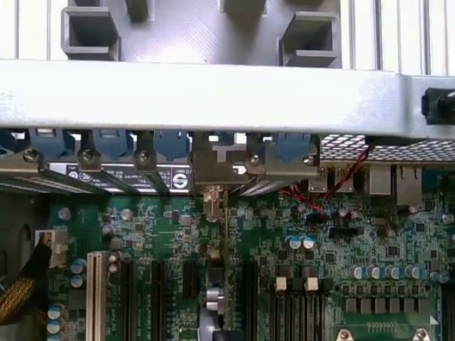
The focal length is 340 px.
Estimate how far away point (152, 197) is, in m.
0.234
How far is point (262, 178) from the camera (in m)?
0.134
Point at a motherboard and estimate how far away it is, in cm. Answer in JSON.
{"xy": [334, 286], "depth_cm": 23.5}
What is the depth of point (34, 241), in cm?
22.3
